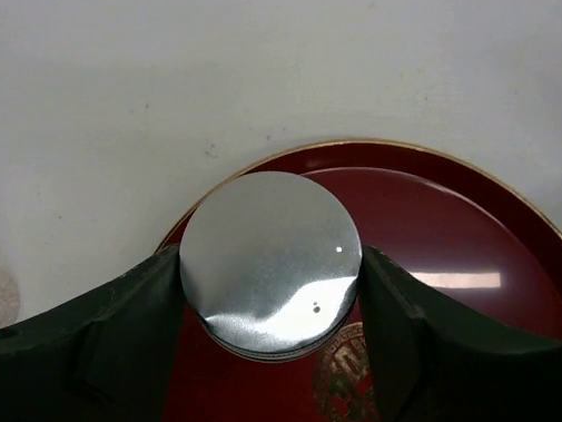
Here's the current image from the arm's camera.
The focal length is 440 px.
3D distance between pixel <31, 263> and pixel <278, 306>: 22.3 centimeters
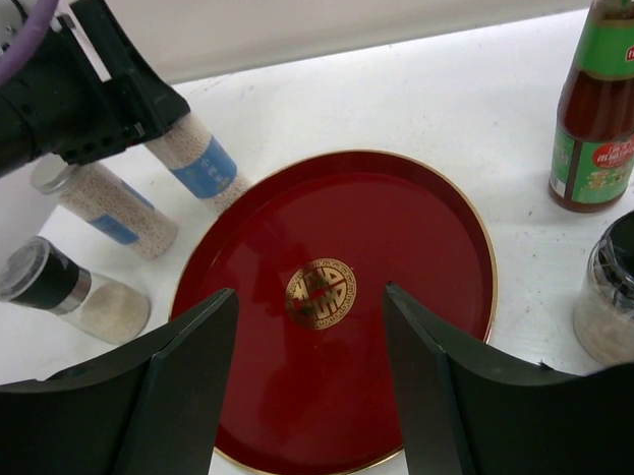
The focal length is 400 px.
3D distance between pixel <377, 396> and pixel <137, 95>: 28.4 centimeters
